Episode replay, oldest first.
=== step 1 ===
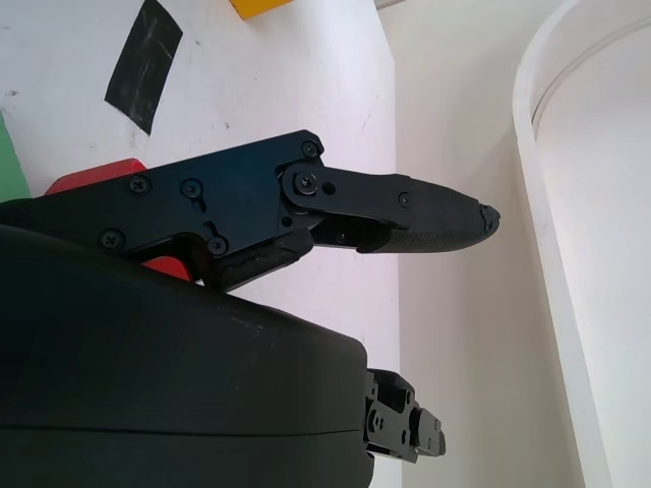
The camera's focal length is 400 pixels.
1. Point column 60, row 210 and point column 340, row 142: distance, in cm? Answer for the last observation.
48.3 cm
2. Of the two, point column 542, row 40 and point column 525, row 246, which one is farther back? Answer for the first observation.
point column 542, row 40
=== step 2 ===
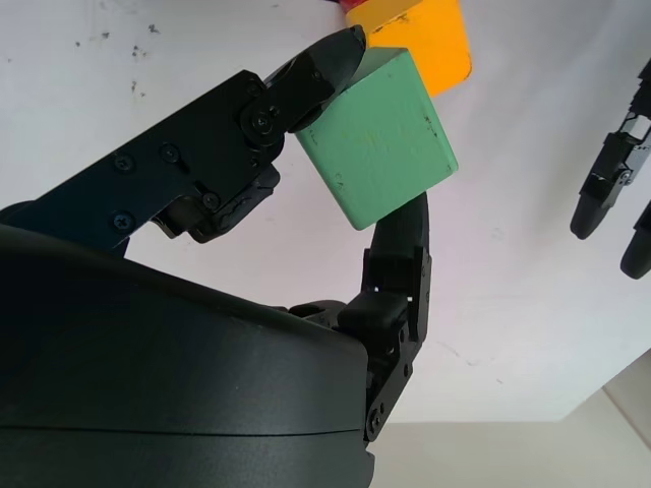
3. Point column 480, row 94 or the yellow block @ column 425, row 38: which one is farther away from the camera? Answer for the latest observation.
point column 480, row 94
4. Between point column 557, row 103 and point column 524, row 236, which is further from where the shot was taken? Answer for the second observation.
point column 524, row 236
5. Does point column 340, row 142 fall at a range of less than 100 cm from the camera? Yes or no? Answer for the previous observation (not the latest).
yes
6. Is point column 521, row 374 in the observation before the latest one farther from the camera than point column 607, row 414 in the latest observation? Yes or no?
no
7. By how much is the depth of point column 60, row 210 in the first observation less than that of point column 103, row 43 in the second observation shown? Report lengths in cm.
18.9 cm
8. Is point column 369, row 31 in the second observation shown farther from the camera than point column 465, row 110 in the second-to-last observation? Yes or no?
no
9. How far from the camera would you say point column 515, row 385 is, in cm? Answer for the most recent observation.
68.9 cm
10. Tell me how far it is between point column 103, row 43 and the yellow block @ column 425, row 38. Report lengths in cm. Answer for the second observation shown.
20.7 cm
